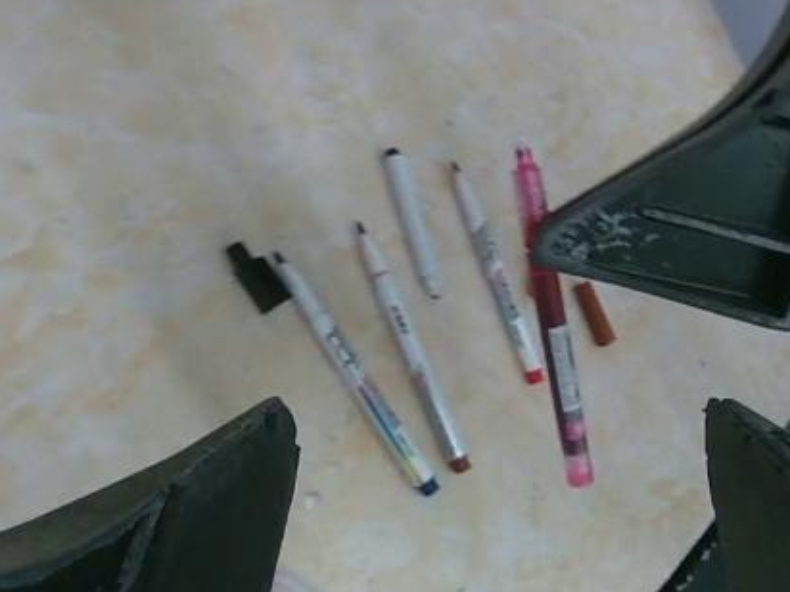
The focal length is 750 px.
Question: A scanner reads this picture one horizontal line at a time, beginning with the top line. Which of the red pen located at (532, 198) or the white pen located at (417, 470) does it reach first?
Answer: the red pen

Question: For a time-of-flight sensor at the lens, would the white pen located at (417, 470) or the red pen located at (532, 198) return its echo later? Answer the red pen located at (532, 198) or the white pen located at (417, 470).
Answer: the white pen

